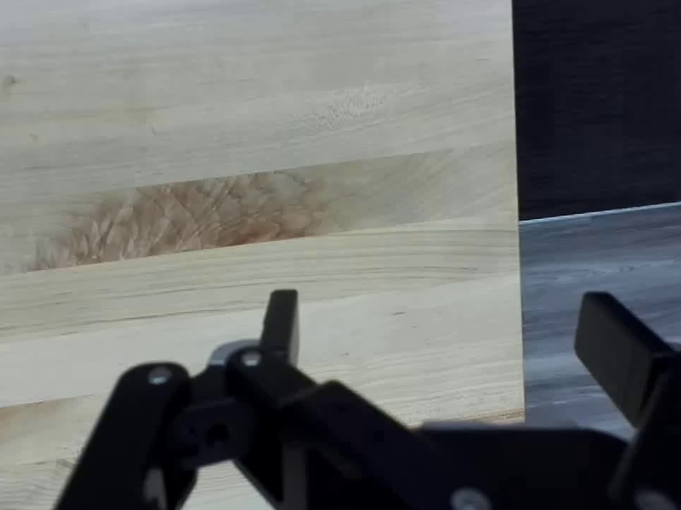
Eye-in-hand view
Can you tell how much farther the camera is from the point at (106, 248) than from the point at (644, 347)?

0.191 m

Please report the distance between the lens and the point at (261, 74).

0.302 m

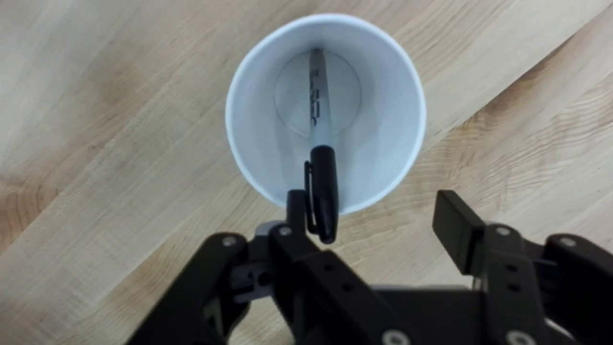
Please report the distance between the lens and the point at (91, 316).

0.318 m

